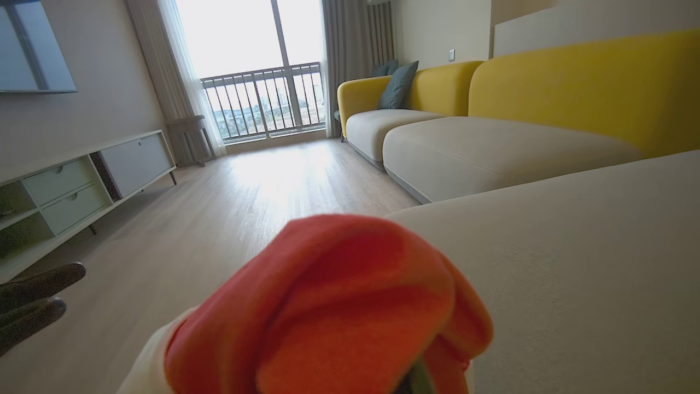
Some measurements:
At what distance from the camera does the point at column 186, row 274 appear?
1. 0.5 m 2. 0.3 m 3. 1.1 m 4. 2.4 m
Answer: 3.
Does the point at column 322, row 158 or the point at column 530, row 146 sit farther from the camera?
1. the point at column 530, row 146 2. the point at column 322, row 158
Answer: 2.
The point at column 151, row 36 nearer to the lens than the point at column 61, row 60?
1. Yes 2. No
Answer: 2.
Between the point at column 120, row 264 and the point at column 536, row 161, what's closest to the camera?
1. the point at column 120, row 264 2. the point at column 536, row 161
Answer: 2.
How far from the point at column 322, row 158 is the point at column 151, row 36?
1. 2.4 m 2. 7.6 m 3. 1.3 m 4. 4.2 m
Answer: 1.
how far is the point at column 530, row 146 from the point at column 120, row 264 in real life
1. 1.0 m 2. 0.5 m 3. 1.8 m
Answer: 3.
